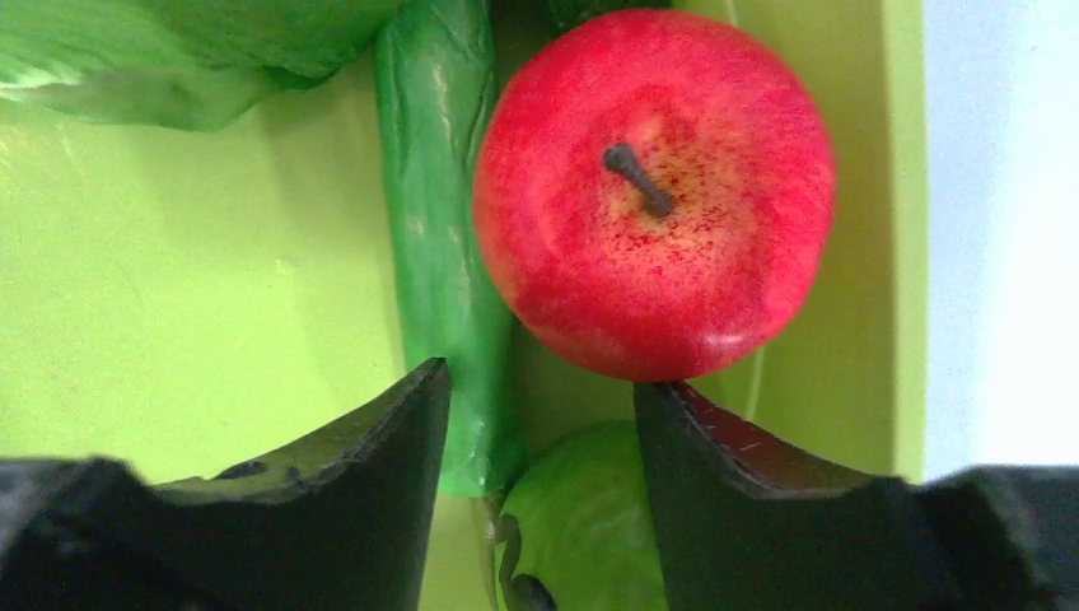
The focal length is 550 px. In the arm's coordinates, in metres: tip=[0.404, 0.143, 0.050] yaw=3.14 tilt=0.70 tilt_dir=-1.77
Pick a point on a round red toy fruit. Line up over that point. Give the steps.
Round red toy fruit: at (657, 168)
Going straight down, the gripper lands at: (528, 345)
Error right in the image ~ 0.014 m
Error up in the image ~ 0.051 m
Image right, in the arm's axes = (cos(yaw), sin(yaw)) = (cos(3.14), sin(3.14)) = (-1.000, 0.002)
Image up, in the arm's axes = (-sin(yaw), cos(yaw)) = (-0.002, -1.000)
Move = error right * image right + error up * image up = 0.014 * (-1.000, 0.002) + 0.051 * (-0.002, -1.000) = (-0.014, -0.051) m
Goal = tip + move = (0.404, 0.143) + (-0.014, -0.051) = (0.390, 0.092) m
Distance to move = sqrt((-0.014)**2 + (-0.051)**2) = 0.053 m
Lined up to begin with (within 0.02 m)? 0.053 >= 0.02, so no
